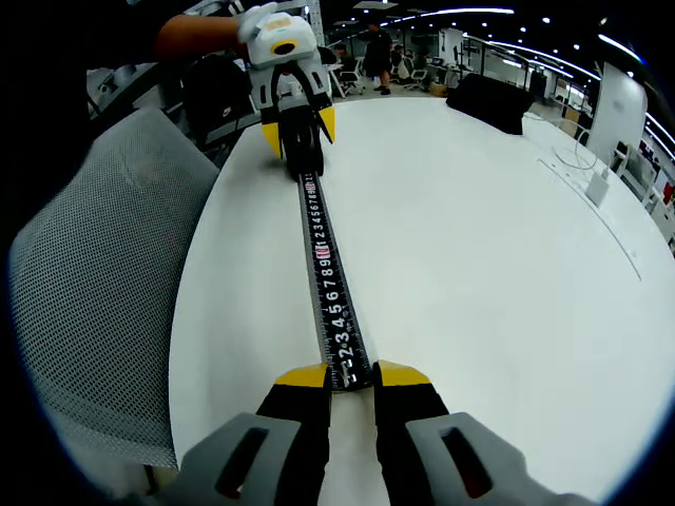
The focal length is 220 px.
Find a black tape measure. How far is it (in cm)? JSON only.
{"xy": [345, 355], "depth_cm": 12.2}
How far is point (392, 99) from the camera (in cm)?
52.3
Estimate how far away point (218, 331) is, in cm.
14.9
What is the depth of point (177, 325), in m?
0.155
